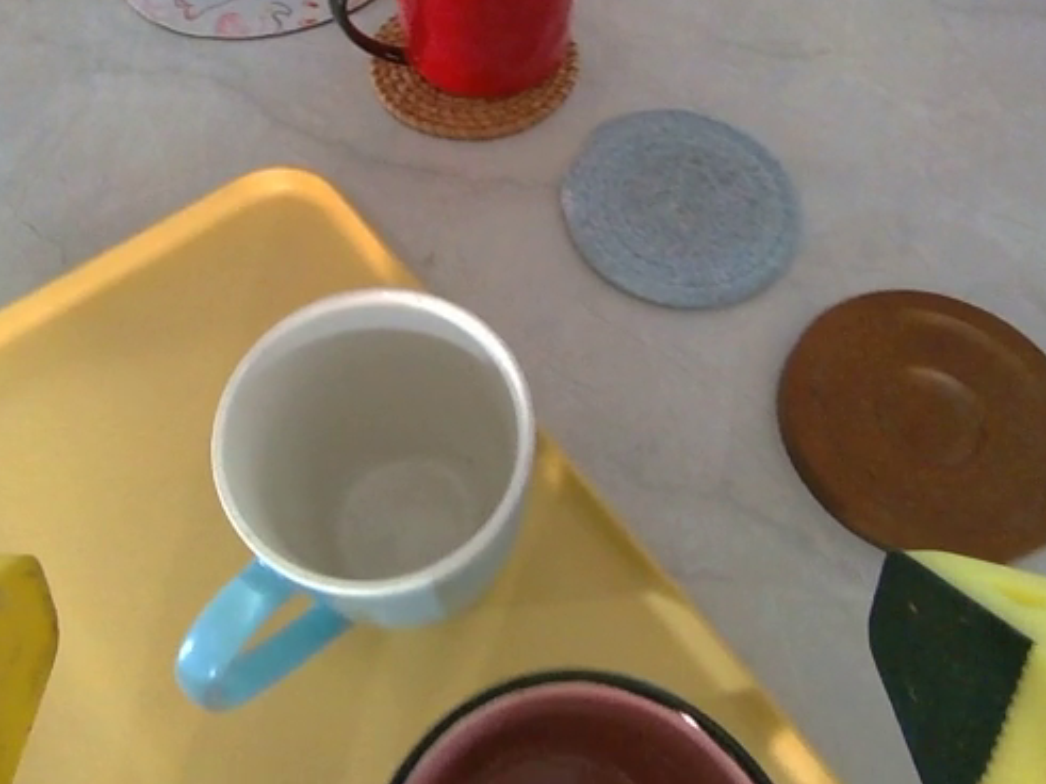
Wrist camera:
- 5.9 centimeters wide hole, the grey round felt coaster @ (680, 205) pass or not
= no
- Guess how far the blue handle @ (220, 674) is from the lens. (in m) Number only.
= 0.198
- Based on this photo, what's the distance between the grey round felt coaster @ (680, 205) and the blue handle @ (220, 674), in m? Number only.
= 0.266
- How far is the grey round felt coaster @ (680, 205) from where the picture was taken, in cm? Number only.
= 37.1
